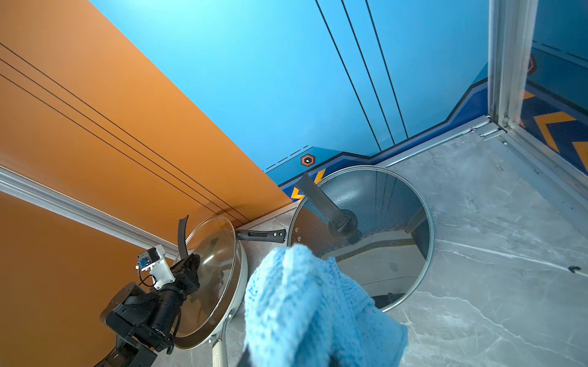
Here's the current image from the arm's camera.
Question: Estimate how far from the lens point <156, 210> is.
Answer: 75.7 centimetres

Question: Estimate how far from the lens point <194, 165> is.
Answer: 61.4 centimetres

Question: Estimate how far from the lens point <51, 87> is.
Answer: 45.1 centimetres

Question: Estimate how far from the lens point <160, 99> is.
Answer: 47.5 centimetres

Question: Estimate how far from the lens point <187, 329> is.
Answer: 56.3 centimetres

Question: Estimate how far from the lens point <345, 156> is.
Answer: 60.1 centimetres

